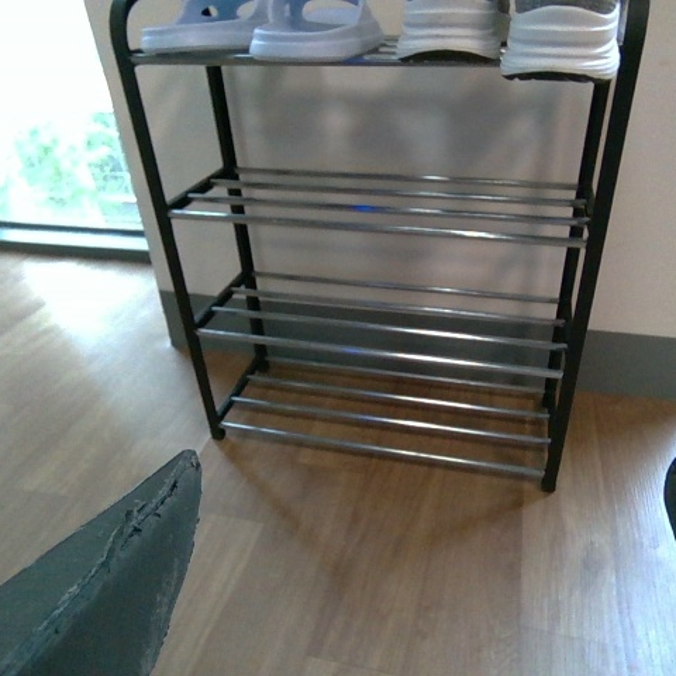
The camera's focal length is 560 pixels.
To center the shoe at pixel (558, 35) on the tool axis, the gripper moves 122 mm right and 61 mm up.
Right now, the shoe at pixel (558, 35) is 435 mm from the gripper tips.
